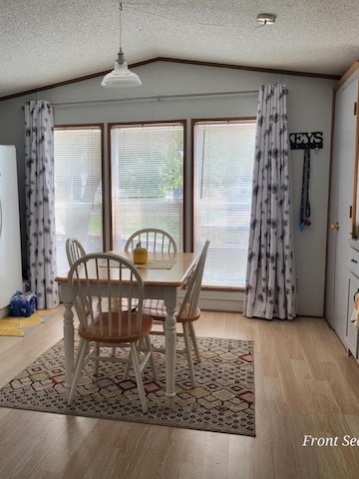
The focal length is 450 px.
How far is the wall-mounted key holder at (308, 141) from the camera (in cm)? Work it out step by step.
Endpoints: (289, 140), (323, 139)
True size ≈ 33.4 cm
Apparent size = √((323 - 289)² + (140 - 139)²) = 34 px
Distance from the camera = focal length × true size / apparent size = 450 × 33.4 / 34 = 442.1 cm
